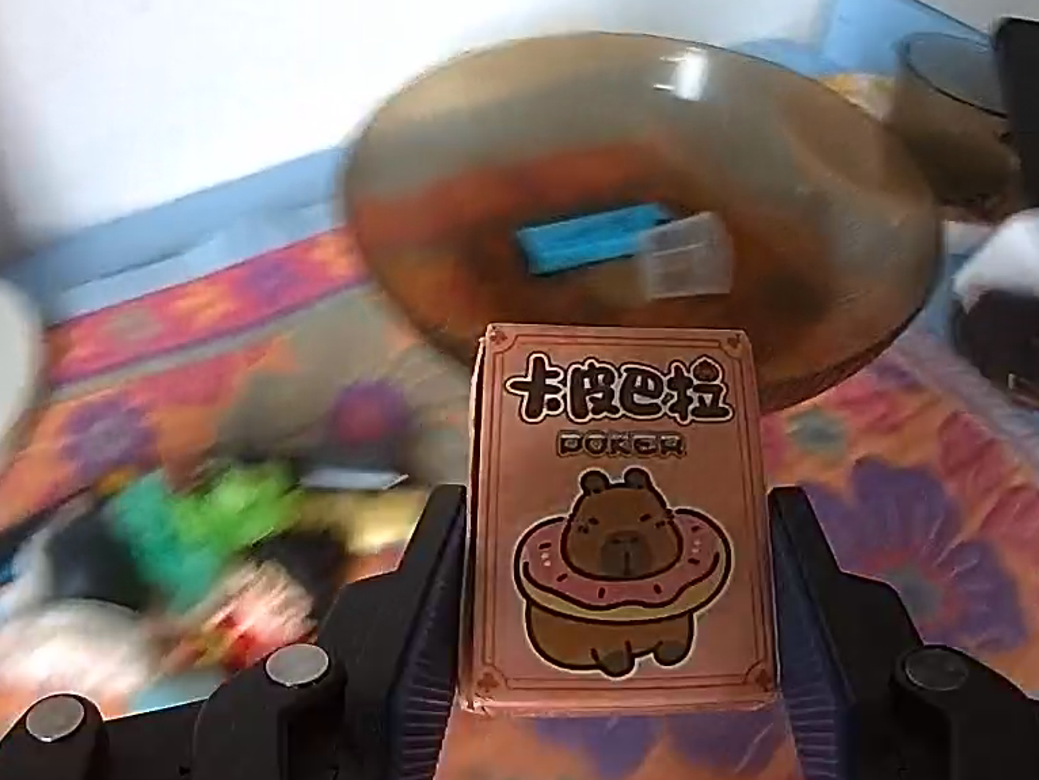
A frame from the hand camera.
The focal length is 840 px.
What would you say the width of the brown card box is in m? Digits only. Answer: 0.039
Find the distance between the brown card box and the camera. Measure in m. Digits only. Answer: 0.110
